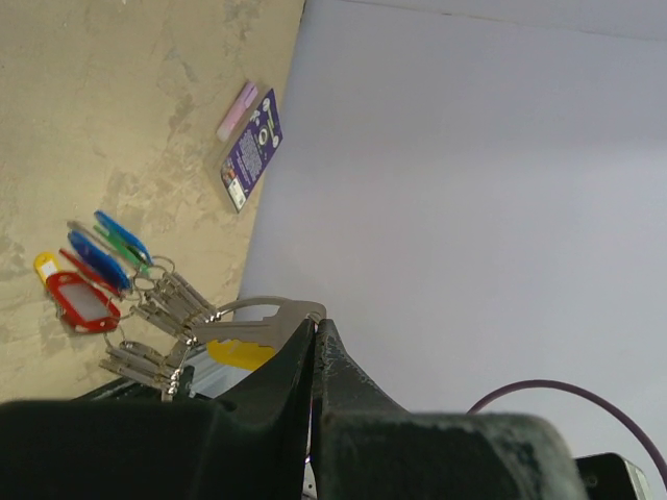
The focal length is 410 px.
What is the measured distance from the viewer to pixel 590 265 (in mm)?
742

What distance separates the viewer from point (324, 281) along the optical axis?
0.88 metres

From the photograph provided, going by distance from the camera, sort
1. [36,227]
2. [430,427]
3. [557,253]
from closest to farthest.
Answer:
[430,427] → [36,227] → [557,253]

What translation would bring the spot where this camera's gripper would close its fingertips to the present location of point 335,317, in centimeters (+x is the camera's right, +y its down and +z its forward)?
(0.0, 11.3, 73.0)

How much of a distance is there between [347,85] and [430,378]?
24.76 inches

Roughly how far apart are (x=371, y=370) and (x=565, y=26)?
0.76 metres

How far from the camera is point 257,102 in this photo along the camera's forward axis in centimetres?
69.3

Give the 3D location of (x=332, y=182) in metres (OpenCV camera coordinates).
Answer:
(-0.012, -0.149, 0.857)

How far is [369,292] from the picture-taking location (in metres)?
0.85

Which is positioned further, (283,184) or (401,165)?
(283,184)

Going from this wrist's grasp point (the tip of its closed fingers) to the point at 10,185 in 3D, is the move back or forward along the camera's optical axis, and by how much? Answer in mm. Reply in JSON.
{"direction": "forward", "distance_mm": 220}

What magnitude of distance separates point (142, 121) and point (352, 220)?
0.46m

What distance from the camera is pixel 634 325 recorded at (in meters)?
0.73

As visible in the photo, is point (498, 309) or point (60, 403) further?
point (498, 309)

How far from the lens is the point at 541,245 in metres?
0.76

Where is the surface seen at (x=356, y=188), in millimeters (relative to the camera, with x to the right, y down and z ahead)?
(38, -136, 845)

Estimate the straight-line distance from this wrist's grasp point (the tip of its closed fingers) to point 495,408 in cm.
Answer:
11.8

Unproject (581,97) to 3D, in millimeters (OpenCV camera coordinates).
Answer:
(440, -284, 729)

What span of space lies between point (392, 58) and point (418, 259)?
0.41 metres

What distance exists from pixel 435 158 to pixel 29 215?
2.161 feet

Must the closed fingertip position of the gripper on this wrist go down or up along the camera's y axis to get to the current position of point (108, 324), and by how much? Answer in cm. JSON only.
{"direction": "down", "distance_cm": 6.9}

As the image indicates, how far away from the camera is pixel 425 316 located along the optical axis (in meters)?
0.83

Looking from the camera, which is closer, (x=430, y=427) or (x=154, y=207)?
(x=430, y=427)

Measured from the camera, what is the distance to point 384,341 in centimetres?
85.4

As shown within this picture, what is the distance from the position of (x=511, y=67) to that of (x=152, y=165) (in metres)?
0.66

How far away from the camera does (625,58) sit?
0.71m

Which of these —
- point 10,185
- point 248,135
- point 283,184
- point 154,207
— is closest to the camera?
point 10,185
